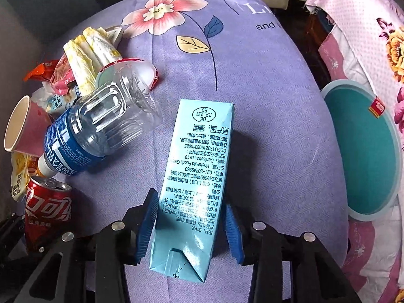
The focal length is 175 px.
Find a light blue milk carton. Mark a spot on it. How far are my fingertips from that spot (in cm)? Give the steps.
Where the fingertips would meet: at (190, 197), depth ~ 12.9 cm
Light blue milk carton: at (200, 160), depth ~ 10.6 cm
Forward = object depth - fingertip depth = 10.6 - 12.9 = -2.3 cm
Right of the fingertips ~ 0.6 cm
Down from the fingertips ~ -3.0 cm
Total distance = sqrt(forward**2 + right**2 + down**2) = sqrt((-2.3)**2 + 0.6**2 + (-3.0)**2) = 3.8 cm
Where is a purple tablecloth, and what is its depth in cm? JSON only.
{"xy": [262, 94], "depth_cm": 15.9}
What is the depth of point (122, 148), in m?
0.18
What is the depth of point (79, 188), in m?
0.18
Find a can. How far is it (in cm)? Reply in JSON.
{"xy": [47, 208], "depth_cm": 12.6}
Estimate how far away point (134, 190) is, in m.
0.16
